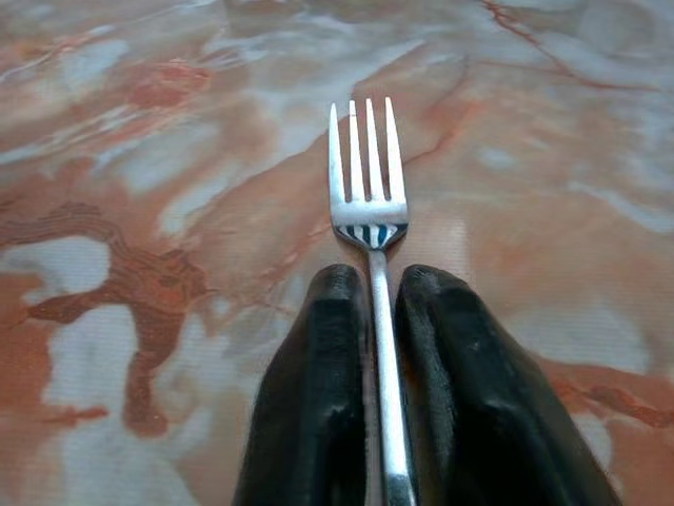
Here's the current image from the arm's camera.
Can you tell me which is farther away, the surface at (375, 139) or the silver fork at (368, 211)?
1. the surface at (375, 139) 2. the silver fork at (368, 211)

1

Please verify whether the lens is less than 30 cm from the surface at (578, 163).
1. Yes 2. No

1

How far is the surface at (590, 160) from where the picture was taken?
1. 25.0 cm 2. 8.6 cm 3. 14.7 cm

3

